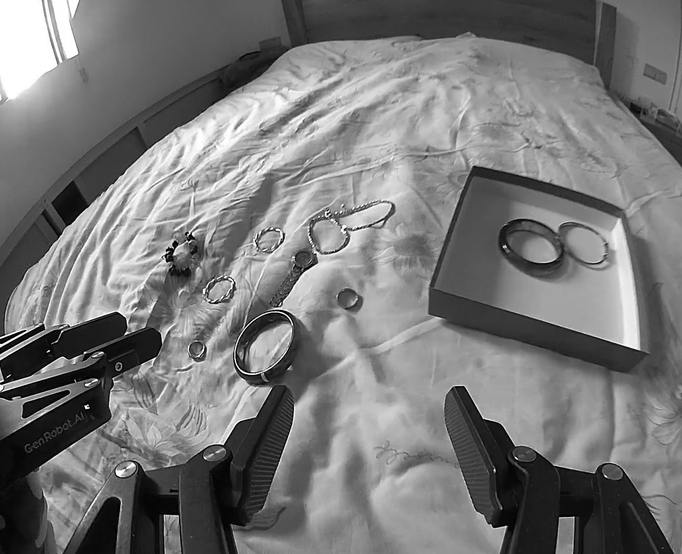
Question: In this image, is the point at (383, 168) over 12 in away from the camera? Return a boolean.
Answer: true

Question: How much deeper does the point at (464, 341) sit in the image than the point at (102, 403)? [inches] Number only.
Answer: 5.9

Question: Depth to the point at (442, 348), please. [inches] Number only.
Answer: 9.9

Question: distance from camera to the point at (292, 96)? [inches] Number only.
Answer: 33.5

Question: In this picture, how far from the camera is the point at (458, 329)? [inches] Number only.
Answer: 10.2

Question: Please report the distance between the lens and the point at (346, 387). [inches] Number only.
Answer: 9.8

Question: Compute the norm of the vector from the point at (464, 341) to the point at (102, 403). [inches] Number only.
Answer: 10.2

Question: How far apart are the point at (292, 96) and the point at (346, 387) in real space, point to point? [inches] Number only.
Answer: 35.2

